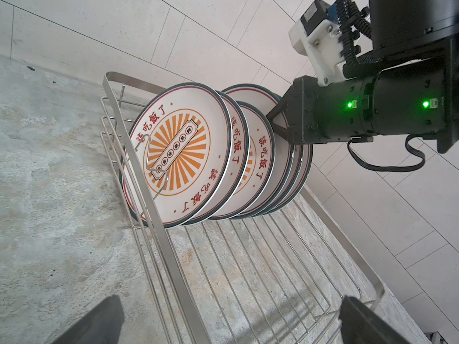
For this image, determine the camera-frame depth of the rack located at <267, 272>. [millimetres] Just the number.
389
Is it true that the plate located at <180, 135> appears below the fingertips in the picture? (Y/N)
N
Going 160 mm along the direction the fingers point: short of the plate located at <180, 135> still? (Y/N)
Y
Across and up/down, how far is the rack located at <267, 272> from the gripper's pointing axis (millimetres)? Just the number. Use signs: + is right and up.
(+67, -222)
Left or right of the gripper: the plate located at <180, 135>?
left
